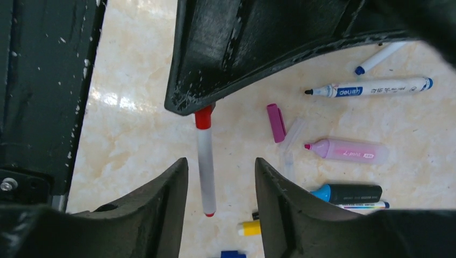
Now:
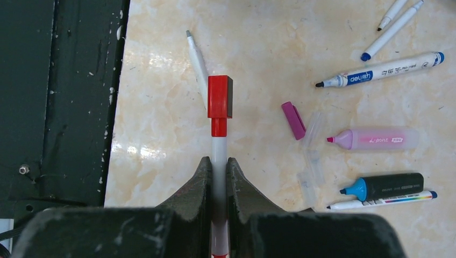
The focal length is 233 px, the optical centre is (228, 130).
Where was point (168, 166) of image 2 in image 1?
[142, 150]
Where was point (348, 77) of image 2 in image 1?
[338, 89]
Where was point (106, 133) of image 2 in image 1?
[78, 108]
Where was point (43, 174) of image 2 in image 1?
[4, 143]
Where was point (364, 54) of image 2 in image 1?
[359, 67]
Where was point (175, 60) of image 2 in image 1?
[161, 40]
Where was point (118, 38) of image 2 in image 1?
[97, 4]
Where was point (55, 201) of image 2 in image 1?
[17, 170]
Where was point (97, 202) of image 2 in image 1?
[64, 176]
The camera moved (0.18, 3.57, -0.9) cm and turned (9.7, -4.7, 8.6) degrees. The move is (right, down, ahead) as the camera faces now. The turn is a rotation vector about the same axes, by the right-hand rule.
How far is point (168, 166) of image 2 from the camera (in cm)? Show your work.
Same point in image 1: (142, 150)
Lens distortion: small
With the camera's turn undone = (142, 150) rotated by (-9.7, 4.7, -8.6) degrees = (168, 201)
Shift in y = 201 - 166 = 35 px
Pixels from centre = 201 - 130 = 71 px
Depth = (focal length * move down - pixels from centre * move ahead) / shift = (233 * 3.57 - 71 * (-0.9)) / 35 = (831.81 - (-63.9)) / 35 = 895.71 / 35 = 25.6 cm
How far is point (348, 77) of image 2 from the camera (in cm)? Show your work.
Same point in image 1: (338, 89)
Lens distortion: small
With the camera's turn undone = (338, 89) rotated by (-9.7, 4.7, -8.6) degrees = (355, 110)
Shift in y = 110 - 77 = 33 px
Pixels from centre = 110 - 130 = -20 px
Depth = (focal length * move down - pixels from centre * move ahead) / shift = (233 * 3.57 - (-20) * (-0.9)) / 33 = (831.81 - 18) / 33 = 813.81 / 33 = 24.7 cm
